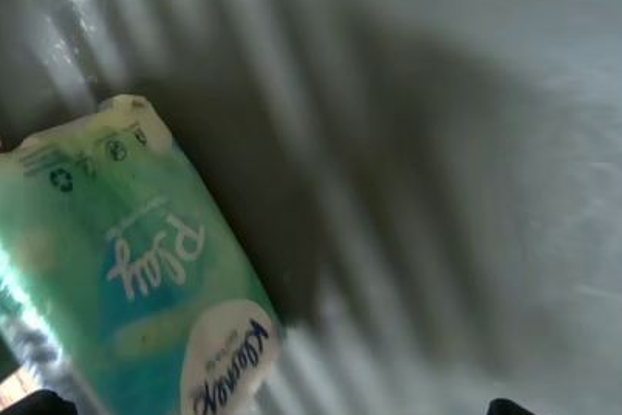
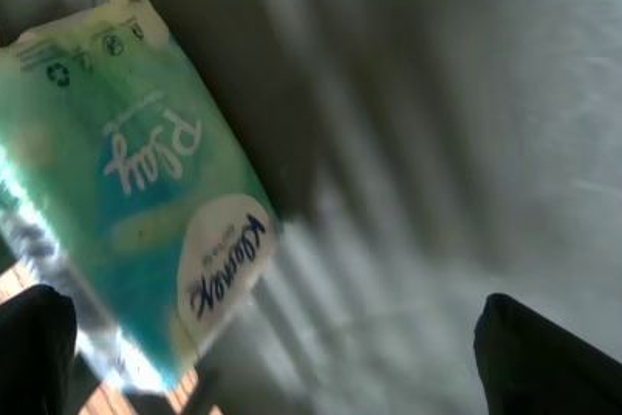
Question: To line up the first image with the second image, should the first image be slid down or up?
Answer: Up.

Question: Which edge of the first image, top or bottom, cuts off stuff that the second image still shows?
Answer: Bottom.

